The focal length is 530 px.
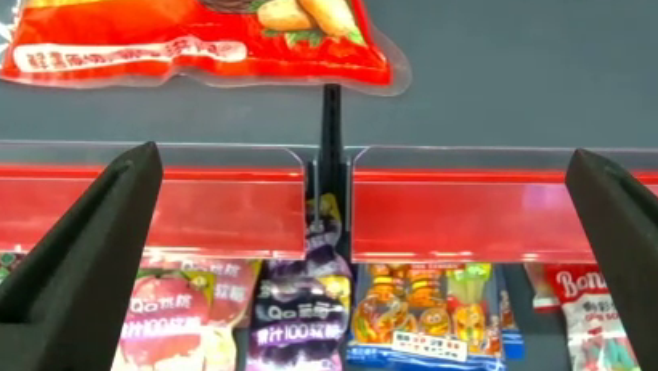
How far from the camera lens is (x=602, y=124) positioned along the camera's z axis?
200mm

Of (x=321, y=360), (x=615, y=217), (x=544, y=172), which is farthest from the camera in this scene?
(x=321, y=360)

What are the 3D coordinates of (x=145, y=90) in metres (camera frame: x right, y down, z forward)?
(-0.073, -0.037, 0.210)

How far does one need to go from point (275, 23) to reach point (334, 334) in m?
0.37

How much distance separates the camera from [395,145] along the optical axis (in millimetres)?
190

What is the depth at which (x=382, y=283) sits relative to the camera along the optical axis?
0.52m

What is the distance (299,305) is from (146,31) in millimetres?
380

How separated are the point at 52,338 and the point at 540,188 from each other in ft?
0.53

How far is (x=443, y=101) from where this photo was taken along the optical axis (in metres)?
0.21

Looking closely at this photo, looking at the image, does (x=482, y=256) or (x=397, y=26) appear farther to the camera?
(x=397, y=26)

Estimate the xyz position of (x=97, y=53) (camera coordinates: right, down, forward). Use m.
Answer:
(-0.094, -0.053, 0.213)

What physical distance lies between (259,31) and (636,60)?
0.522 ft

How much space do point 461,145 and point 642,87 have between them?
3.42 inches

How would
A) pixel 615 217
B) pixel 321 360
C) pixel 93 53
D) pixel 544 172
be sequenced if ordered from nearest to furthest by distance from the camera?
1. pixel 615 217
2. pixel 544 172
3. pixel 93 53
4. pixel 321 360

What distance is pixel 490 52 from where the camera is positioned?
228 mm

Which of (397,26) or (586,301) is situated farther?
(586,301)

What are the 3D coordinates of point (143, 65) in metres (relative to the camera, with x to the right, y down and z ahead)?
(-0.075, -0.048, 0.213)

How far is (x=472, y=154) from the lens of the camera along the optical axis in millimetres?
189

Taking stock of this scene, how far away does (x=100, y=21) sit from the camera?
20.7cm

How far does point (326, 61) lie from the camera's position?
210mm

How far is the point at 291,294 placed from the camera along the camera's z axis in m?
0.55

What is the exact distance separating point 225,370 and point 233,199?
0.36 m
